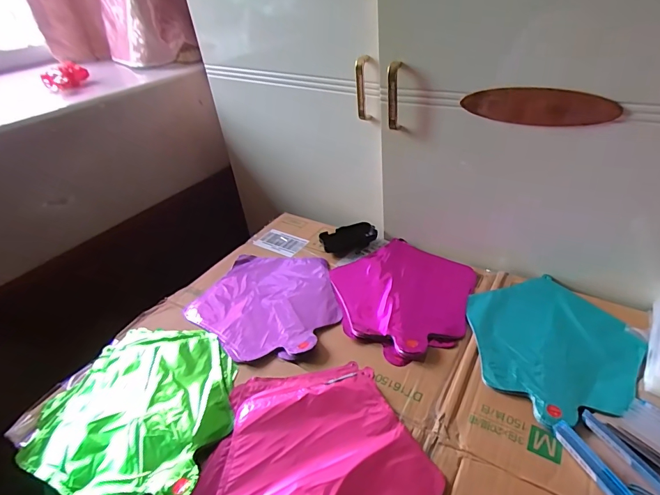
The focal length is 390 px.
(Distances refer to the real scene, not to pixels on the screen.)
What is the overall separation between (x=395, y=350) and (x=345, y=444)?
149 mm

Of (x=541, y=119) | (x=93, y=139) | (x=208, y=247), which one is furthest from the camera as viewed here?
(x=208, y=247)

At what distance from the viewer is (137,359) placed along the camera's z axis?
587 mm

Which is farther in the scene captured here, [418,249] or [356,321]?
[418,249]

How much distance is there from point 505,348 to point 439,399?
124 mm

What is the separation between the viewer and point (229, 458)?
452 mm

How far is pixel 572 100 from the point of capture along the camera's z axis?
490mm

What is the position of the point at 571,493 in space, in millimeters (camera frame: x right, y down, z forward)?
(243, 247, 388)

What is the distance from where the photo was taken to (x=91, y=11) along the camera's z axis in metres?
1.432

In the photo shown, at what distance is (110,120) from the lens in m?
0.962

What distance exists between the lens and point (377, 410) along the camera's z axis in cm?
47.6

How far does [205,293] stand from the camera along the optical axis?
27.27 inches

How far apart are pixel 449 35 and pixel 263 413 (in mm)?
677

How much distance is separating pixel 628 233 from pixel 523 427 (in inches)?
14.50

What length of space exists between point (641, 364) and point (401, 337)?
307 millimetres

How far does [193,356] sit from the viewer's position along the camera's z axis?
22.51 inches

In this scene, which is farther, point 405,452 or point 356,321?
point 356,321

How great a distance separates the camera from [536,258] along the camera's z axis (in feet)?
2.153

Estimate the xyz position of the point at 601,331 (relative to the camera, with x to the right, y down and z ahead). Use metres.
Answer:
(0.386, 0.119, 0.541)

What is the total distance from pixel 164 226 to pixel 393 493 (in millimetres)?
837

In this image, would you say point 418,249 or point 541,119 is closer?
point 541,119

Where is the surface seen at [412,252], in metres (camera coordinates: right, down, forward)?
(0.158, 0.008, 0.732)

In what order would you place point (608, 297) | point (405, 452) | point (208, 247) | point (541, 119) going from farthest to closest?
point (208, 247), point (608, 297), point (541, 119), point (405, 452)
